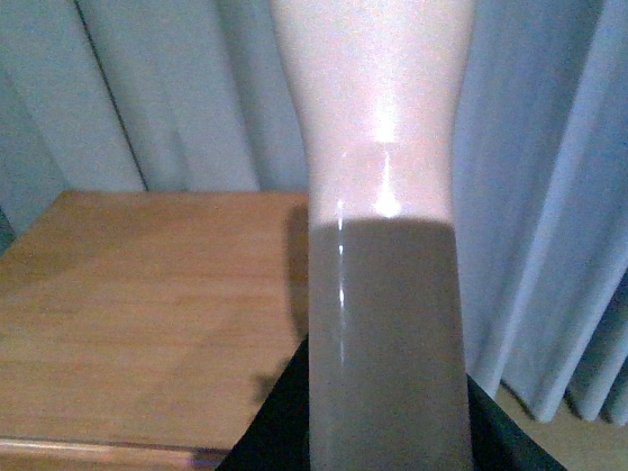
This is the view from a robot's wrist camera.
Prompt: depth from camera for the pale brush handle at x=376, y=184
I need it in cm.
Response: That's 7.0 cm.

Prompt: Depth to the point at x=56, y=445, please. I need it in cm.
Response: Looks like 39.0 cm.

Prompt: Measure the straight-line distance from the point at x=17, y=26 to the pale brush handle at x=376, y=184. I need it in cm.
Response: I'd say 64.1 cm.

Prompt: What is the depth value of the point at x=102, y=320 in cm?
Response: 49.0 cm.

Prompt: The point at x=17, y=26 closer than the point at x=207, y=390? Write 1 for yes and 0 for no.
Response: 0

Prompt: Based on this photo, what's the distance between the point at x=207, y=390 and the point at x=543, y=253 in cm?
Response: I'd say 50.5 cm.

Prompt: I'd like the distance from the camera to the point at x=98, y=59. I need it in cm.
Response: It's roughly 57.0 cm from the lens.

Prompt: Okay, the point at x=208, y=443 versus the point at x=543, y=253: which one's closer to the camera?
Response: It looks like the point at x=208, y=443 is nearer.

